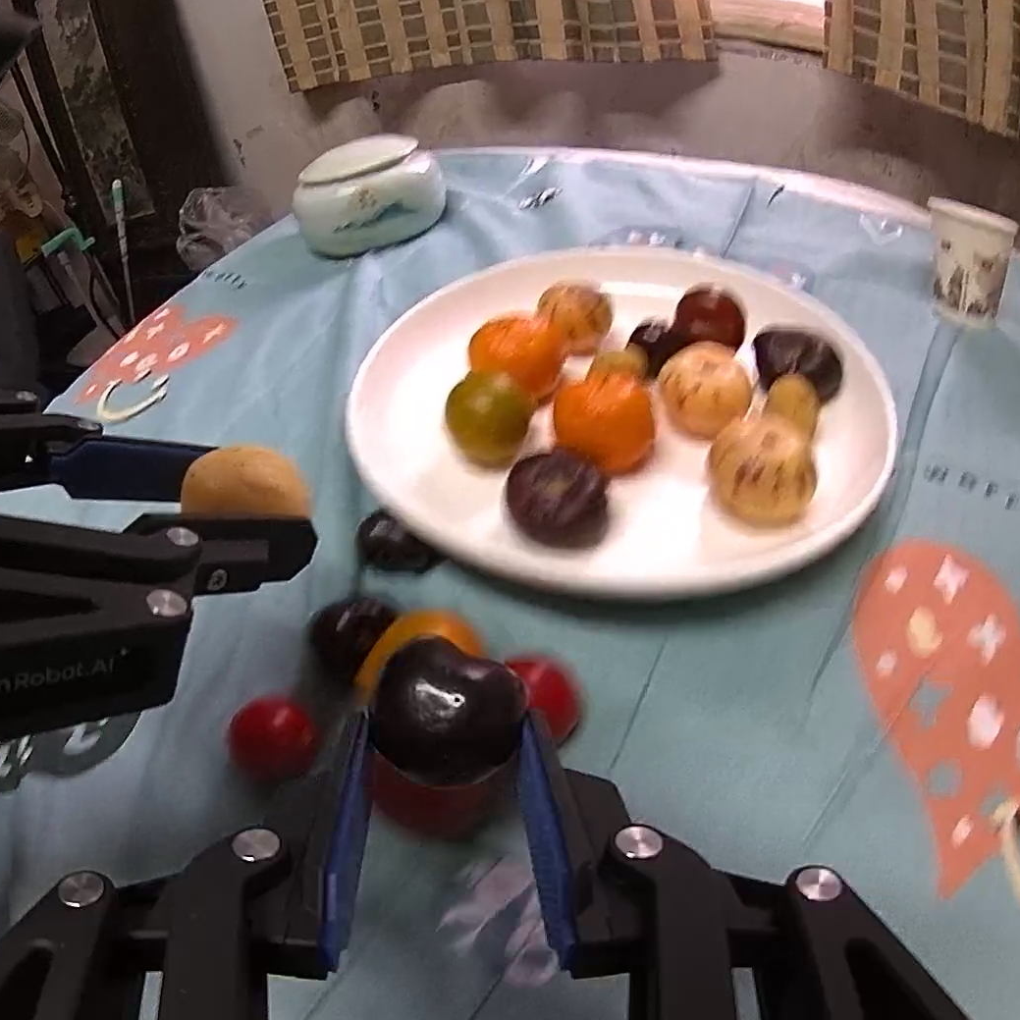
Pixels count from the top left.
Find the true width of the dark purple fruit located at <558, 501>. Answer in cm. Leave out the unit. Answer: 3.8
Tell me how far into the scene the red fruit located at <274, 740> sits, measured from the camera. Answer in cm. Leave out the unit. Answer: 19.2
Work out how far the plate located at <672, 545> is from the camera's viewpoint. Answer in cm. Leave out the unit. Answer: 22.2
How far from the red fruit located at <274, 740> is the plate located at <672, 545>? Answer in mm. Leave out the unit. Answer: 162
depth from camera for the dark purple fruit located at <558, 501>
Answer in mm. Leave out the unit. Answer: 219
